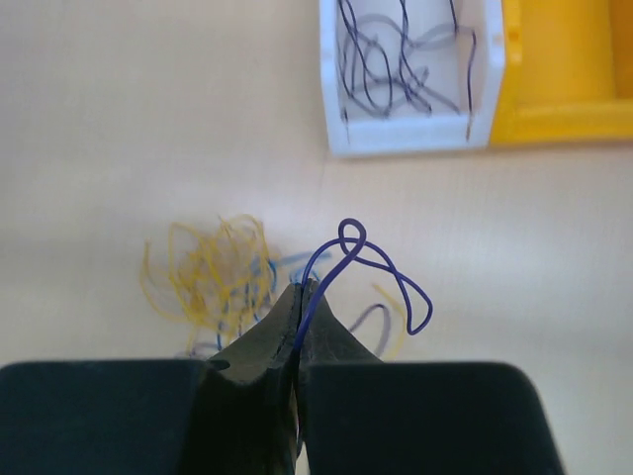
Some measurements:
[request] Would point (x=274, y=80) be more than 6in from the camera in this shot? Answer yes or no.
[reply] yes
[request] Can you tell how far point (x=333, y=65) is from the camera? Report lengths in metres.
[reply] 0.268
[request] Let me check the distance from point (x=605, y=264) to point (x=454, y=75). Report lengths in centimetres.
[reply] 19.8
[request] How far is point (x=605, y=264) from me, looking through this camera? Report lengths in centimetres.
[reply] 31.3
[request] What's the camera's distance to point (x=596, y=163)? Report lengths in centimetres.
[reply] 31.8
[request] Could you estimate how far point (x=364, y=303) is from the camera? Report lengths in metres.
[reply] 0.333
